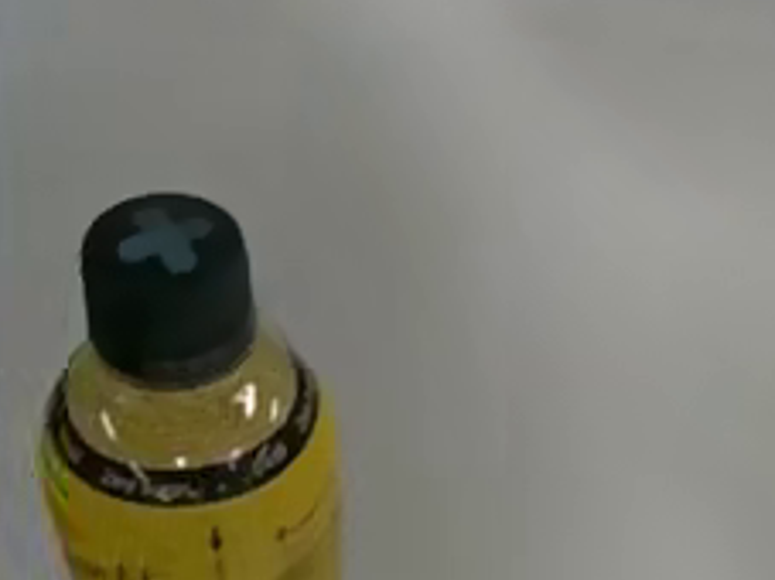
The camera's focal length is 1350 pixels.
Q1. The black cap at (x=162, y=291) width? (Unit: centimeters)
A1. 2.9 centimeters

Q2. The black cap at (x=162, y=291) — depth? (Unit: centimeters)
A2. 23.5 centimeters

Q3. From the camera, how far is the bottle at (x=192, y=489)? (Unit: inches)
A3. 10.2 inches

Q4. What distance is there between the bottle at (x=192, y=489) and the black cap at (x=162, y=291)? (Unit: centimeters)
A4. 4.3 centimeters

